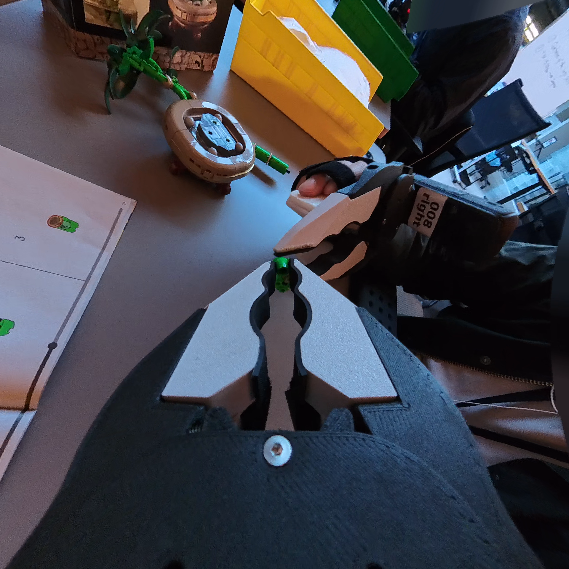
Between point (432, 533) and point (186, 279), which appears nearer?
point (432, 533)

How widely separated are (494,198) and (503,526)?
202.65 inches

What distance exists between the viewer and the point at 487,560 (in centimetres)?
3.7

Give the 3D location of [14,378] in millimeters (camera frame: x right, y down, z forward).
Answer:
(-173, 60, 154)

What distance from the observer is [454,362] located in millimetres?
371

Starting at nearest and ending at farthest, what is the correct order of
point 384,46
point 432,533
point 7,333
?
1. point 432,533
2. point 7,333
3. point 384,46

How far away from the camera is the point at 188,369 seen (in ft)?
0.235

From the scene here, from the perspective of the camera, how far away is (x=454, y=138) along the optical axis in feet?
3.259

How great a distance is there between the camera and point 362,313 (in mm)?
93

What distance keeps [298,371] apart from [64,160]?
0.970ft

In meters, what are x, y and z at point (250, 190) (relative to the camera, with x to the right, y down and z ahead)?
(-0.048, -0.134, 0.341)

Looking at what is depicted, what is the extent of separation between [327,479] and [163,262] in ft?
0.797

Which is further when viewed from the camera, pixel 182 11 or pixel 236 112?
pixel 236 112

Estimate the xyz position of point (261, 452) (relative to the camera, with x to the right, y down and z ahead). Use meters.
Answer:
(-0.005, 0.035, 0.050)

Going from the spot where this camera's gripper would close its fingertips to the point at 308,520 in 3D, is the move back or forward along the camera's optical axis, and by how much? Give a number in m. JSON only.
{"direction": "back", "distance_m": 0.112}

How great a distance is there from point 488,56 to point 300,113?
782mm

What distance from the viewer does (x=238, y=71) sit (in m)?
0.407

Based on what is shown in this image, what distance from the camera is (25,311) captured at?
0.556 feet

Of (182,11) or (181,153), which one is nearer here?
(181,153)

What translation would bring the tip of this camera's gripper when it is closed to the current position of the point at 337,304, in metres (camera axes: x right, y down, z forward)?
(0.022, 0.022, -0.055)

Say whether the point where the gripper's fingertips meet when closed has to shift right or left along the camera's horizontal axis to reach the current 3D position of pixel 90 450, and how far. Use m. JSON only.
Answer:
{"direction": "left", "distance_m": 0.043}

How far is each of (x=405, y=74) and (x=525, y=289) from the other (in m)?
0.680

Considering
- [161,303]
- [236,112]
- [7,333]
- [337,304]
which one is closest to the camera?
[337,304]

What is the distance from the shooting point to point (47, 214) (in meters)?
0.202

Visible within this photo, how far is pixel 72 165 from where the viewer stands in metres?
0.226

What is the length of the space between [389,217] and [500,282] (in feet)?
0.919

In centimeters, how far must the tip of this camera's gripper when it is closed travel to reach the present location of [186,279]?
14.0
